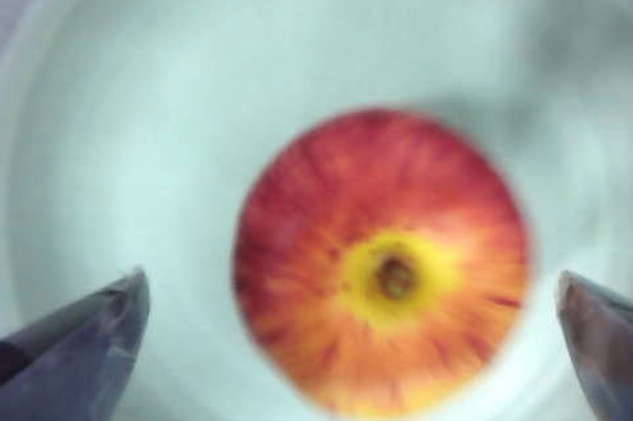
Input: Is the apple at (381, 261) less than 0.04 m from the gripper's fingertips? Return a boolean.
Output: true
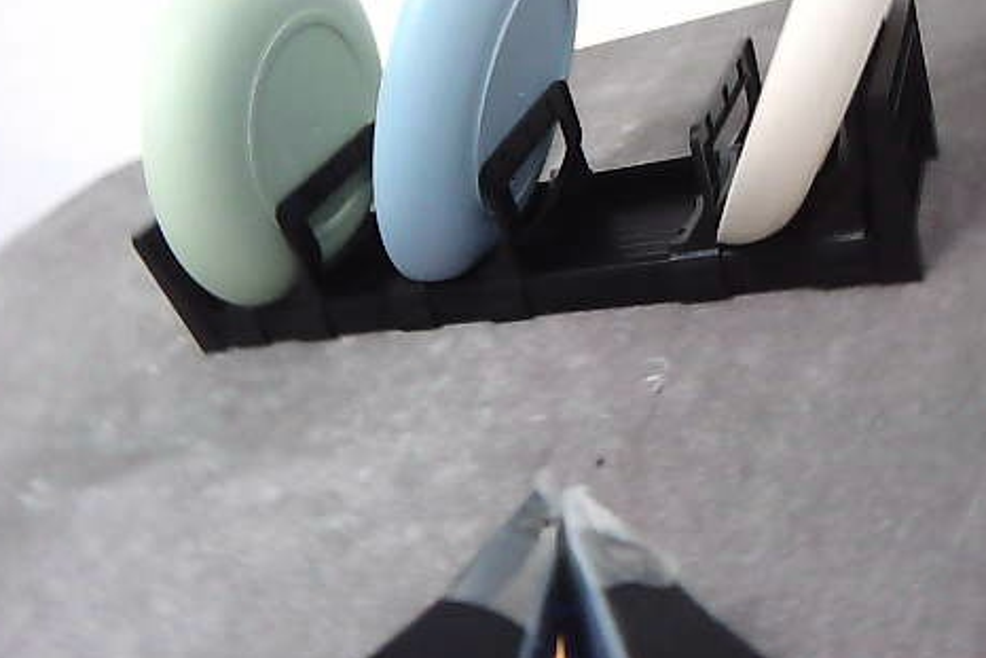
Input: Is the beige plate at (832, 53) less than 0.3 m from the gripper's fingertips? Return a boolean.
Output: true
